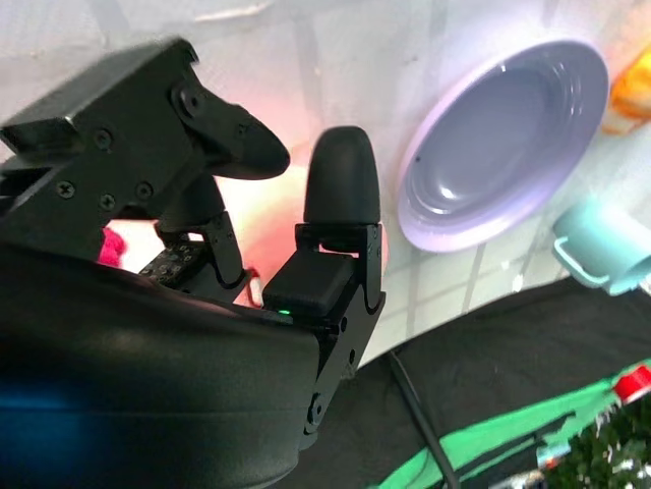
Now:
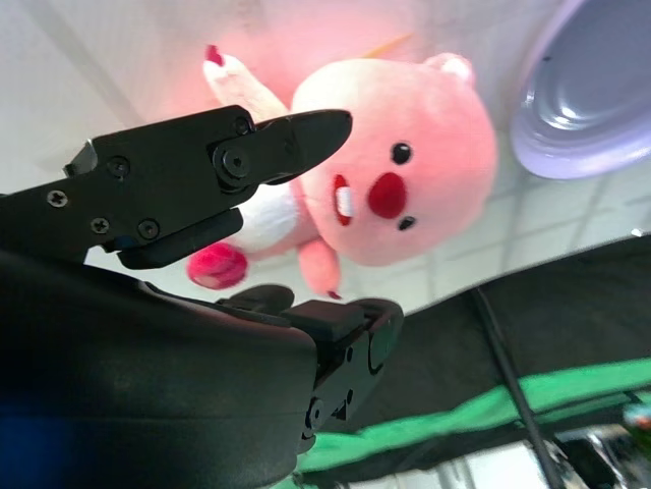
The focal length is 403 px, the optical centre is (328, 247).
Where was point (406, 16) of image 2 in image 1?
[303, 128]
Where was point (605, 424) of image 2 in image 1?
[523, 472]
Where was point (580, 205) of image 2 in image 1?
[465, 271]
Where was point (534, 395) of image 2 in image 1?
[454, 453]
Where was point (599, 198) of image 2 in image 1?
[479, 264]
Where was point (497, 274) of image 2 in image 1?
[407, 338]
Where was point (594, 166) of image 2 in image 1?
[470, 240]
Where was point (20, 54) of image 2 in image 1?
out of view
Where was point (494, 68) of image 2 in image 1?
[380, 166]
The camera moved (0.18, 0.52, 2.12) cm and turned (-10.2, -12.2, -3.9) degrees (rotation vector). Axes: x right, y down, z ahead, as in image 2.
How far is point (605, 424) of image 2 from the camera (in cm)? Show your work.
In image 1: (523, 472)
Lens distortion: small
Corrected for the turn = (523, 472) rotated by (10.2, 12.2, 3.9) degrees = (604, 423)
Parallax in x = 604 − 605 = -1 px, too small to triangulate
Depth ≈ 117.8 cm
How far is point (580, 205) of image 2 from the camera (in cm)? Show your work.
In image 1: (465, 271)
Lens distortion: small
Corrected for the turn = (465, 271) rotated by (10.2, 12.2, 3.9) degrees = (571, 211)
Parallax in x = 571 − 580 = -9 px, too small to triangulate
Depth ≈ 41.5 cm
